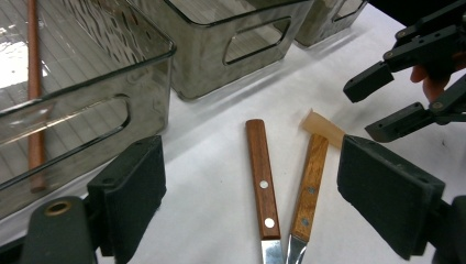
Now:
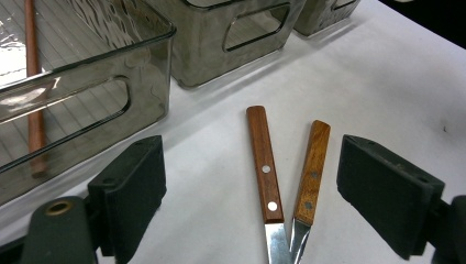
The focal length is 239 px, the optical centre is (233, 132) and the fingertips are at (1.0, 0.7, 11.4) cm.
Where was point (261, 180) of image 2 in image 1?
[258, 196]
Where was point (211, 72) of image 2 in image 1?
[211, 84]
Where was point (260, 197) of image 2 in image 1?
[257, 213]
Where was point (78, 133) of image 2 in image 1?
[78, 149]
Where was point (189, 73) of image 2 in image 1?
[189, 85]
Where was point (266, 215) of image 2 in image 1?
[263, 231]
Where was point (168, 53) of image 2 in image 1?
[168, 71]
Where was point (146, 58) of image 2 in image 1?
[147, 75]
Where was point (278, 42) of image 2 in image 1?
[279, 53]
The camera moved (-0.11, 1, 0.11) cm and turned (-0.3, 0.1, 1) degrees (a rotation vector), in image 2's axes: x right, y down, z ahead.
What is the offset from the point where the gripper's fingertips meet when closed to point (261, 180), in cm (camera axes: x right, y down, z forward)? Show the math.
Match in image 1: (258, 196)
Lens distortion: small
Corrected for the turn = (258, 196) rotated by (0.3, -0.1, -1) degrees = (259, 194)
Parallax in y = 194 - 180 = 14 px
Pixels from centre = 194 - 132 = 62 px
Depth = (focal length × move down - pixels from centre × move ahead) / parallax = (239 × 1 - 62 × 0.11) / 14 = (239 - 6.82) / 14 = 232.18 / 14 = 16.6 cm
Right of the camera = (x - centre x) × depth / focal length = (261 - 233) × 16.6 / 239 = 1.9 cm
Down from the camera = (y - centre y) × depth / focal length = (180 - 132) × 16.6 / 239 = 3.3 cm
From the fingertips = (right, down, depth) - fingertips = (1.9, 3.3, 16.6) - (1.0, 0.7, 11.4) = (0.9, 2.6, 5.2) cm
Would closing now pinch that exact spot? no
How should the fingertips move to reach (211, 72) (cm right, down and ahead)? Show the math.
Match in image 1: (211, 84)
Lens distortion: small
Corrected for the turn = (211, 84) rotated by (0.3, -0.1, -1) degrees = (210, 83)
Parallax in y = 83 - 72 = 11 px
Pixels from centre = 83 - 132 = -49 px
Depth = (focal length × move down - pixels from centre × move ahead) / parallax = (239 × 1 - (-49) × 0.11) / 11 = (239 - (-5.39)) / 11 = 244.39 / 11 = 22.2 cm
Right of the camera = (x - centre x) × depth / focal length = (211 - 233) × 22.2 / 239 = -2.0 cm
Down from the camera = (y - centre y) × depth / focal length = (72 - 132) × 22.2 / 239 = -5.6 cm
From the fingertips = (right, down, depth) - fingertips = (-2.0, -5.6, 22.2) - (1.0, 0.7, 11.4) = (-3.0, -6.3, 10.8) cm
Would closing now pinch that exact spot? no
